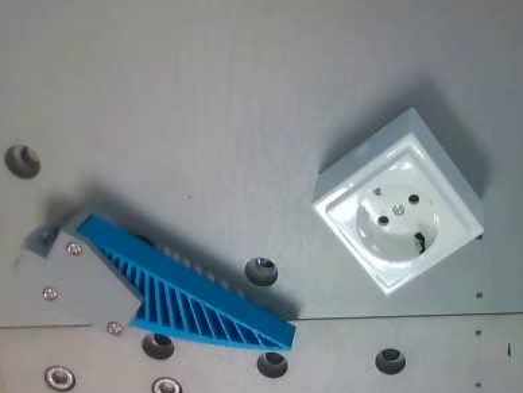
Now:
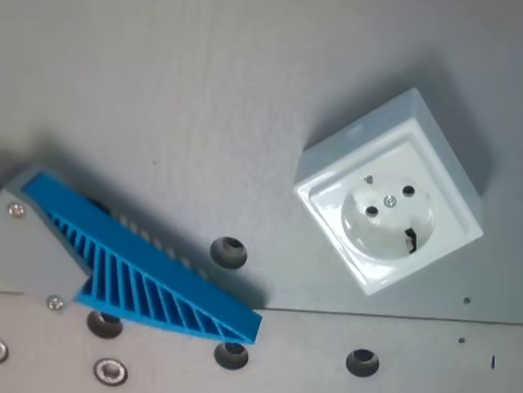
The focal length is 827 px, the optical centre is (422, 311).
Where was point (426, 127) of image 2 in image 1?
[424, 141]
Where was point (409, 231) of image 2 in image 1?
[417, 235]
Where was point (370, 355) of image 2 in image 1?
[396, 354]
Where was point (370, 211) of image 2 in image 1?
[381, 220]
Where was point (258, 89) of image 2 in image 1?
[274, 124]
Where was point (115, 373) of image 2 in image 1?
[171, 390]
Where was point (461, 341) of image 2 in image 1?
[478, 333]
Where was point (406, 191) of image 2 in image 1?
[411, 199]
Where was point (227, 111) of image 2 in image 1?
[249, 145]
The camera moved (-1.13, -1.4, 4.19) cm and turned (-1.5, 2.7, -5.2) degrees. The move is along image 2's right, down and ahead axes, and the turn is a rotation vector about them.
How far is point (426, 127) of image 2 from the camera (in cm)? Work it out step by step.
In image 1: (424, 141)
Lens distortion: small
Without the rotation = (424, 141) rotated by (1.5, -2.7, 5.2) degrees = (401, 117)
Shift in x = 401 - 426 = -25 px
Pixels from centre = 401 - 422 = -21 px
Depth = (focal length × move right - pixels from centre × move ahead) / shift = (827 × (-1.13) - (-21) × 4.19) / (-25) = (-934.51 - (-87.99)) / (-25) = -846.52 / (-25) = 33.9 cm
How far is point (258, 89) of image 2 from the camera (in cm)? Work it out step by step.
In image 1: (274, 124)
Lens distortion: small
Without the rotation = (274, 124) rotated by (1.5, -2.7, 5.2) degrees = (251, 85)
Shift in x = 251 - 258 = -7 px, too small to triangulate
Estimated depth ≈ 37.3 cm
